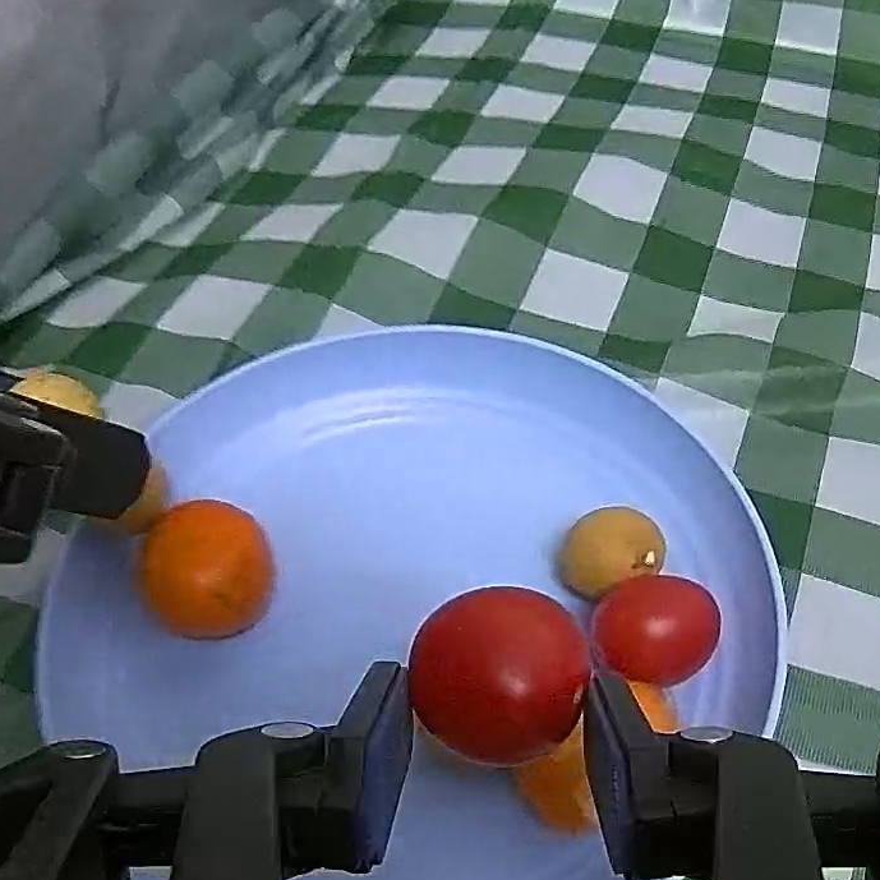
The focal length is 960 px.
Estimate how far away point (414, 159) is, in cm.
39.8
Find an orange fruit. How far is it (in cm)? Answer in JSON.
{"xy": [204, 570], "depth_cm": 24.4}
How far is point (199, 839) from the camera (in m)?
0.074
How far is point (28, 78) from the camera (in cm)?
31.5
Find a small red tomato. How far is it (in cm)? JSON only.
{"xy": [655, 627], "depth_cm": 23.7}
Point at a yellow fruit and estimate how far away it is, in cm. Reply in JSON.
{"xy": [611, 551], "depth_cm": 25.5}
